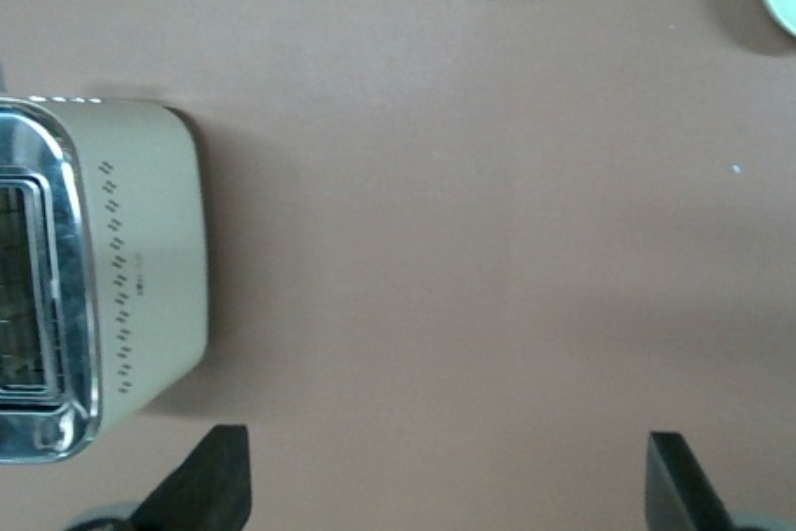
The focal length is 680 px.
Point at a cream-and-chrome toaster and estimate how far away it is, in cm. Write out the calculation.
Position in the image: (70, 249)
Edge pixels: (67, 98), (67, 455)
Size in pixels = 455 − 98 = 357 px
True size ≈ 25.1 cm
Distance = focal length × true size ÷ size in pixels = 680 × 25.1 ÷ 357 = 47.8 cm
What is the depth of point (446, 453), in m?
0.629
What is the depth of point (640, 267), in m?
0.594
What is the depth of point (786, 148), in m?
0.573
